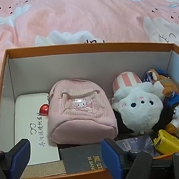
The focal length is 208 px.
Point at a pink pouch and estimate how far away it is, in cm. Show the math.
Position in the image: (81, 112)
Opposite edges: (48, 112), (113, 112)
Apparent size = 113 - 48 = 65 px
Physical size ≈ 8.9 cm
Distance = focal length × physical size / apparent size = 208 × 8.9 / 65 = 28.5 cm
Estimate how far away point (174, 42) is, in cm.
55.3
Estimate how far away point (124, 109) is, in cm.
29.4
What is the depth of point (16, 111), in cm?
32.1
